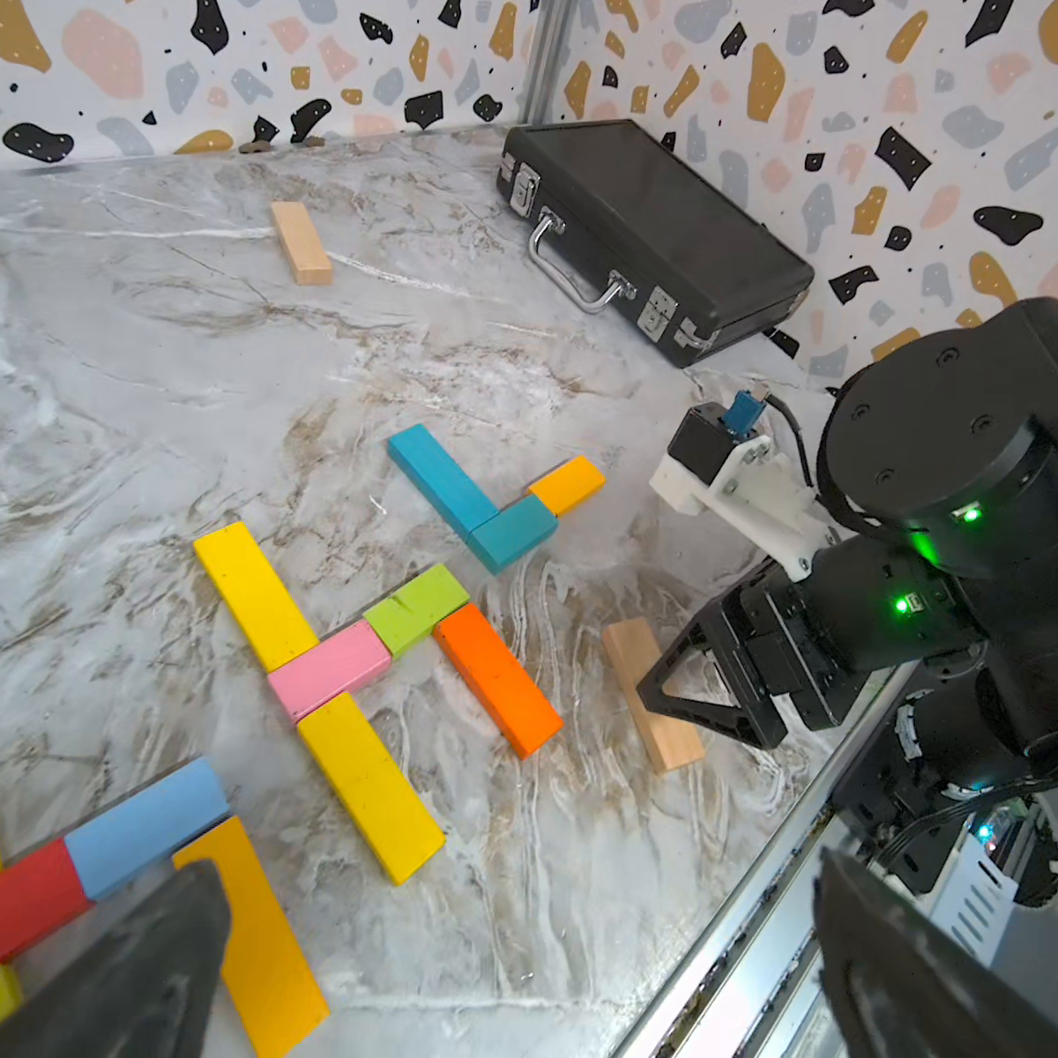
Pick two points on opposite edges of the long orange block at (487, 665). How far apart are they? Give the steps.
Physical span ≈ 8.8 cm
Endpoints: (451, 615), (544, 743)
Span in the image = √((544 − 451)² + (743 − 615)²) = 158 px
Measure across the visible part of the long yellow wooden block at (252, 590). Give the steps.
Physical span ≈ 8.6 cm
Endpoints: (217, 531), (294, 659)
Span in the image = √((294 − 217)² + (659 − 531)²) = 149 px
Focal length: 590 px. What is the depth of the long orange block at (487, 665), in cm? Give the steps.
Depth = focal length × physical span / span in the image = 590 × 8.8 / 158 = 32.9 cm
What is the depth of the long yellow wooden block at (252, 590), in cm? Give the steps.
Depth = focal length × physical span / span in the image = 590 × 8.6 / 149 = 34.1 cm
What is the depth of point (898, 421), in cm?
18.9
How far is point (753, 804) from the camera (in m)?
0.364
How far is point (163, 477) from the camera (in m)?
0.369
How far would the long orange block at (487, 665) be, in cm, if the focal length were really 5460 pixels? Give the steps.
Depth = focal length × physical span / span in the image = 5460 × 8.8 / 158 = 304.1 cm
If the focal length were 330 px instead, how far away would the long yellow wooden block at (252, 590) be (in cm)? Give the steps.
Depth = focal length × physical span / span in the image = 330 × 8.6 / 149 = 19.0 cm
